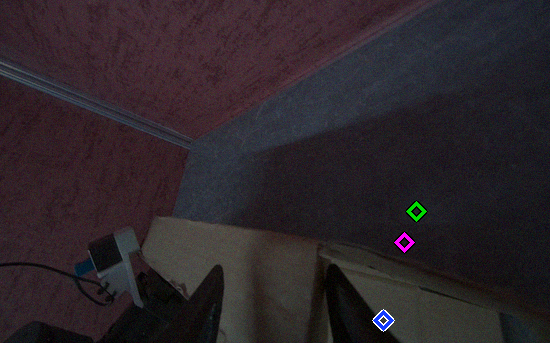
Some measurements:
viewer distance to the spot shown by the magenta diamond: 18.7 cm
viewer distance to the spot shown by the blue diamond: 18.1 cm
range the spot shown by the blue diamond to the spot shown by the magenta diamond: 7.1 cm
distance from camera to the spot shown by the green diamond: 18.7 cm
